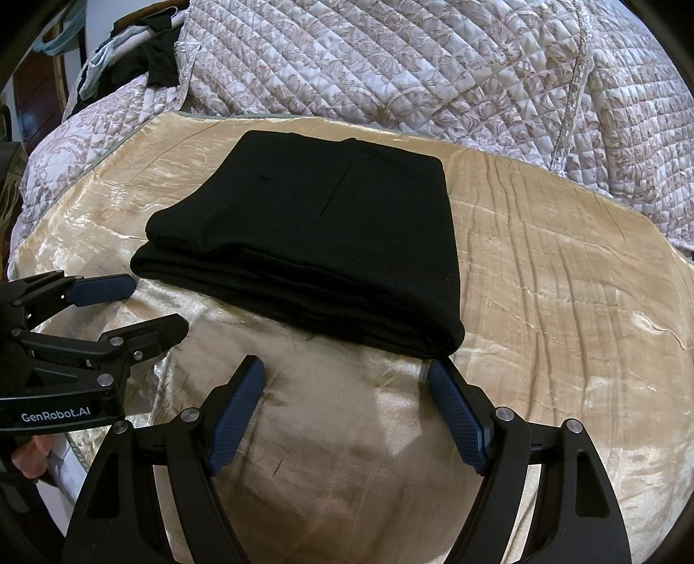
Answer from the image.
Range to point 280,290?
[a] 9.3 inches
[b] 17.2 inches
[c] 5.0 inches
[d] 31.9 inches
c

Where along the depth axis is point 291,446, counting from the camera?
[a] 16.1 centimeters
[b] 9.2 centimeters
b

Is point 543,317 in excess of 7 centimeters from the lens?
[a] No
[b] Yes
b

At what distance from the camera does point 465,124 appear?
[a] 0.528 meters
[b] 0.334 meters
b

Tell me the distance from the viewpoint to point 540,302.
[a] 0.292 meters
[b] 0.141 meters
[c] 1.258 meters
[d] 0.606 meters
b

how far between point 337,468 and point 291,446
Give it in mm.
20 millimeters.

